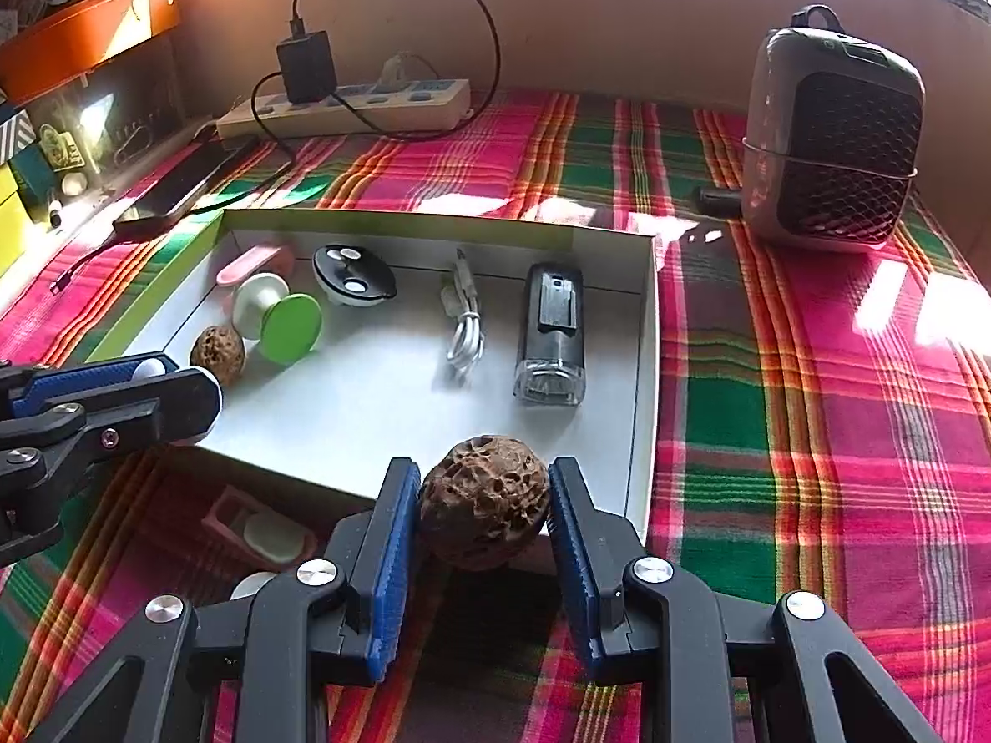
Q: To focus on the walnut located at (487, 494) instead of the small heater located at (836, 106), should a photographer set the lens farther or nearer?
a. nearer b. farther
A: a.
Q: If a banner gradually covered the image from the bottom up, which of the small heater located at (836, 106) or the walnut located at (487, 494) would be hidden first?
a. the small heater b. the walnut
A: b.
Q: If an outpainting tool extended the scene outward past the walnut located at (487, 494), away from the small heater located at (836, 106), which border would grow, left or right?
a. left b. right
A: a.
Q: Reading the picture like a line of English text, which of the walnut located at (487, 494) or the small heater located at (836, 106) would you reach first?
a. the walnut b. the small heater
A: a.
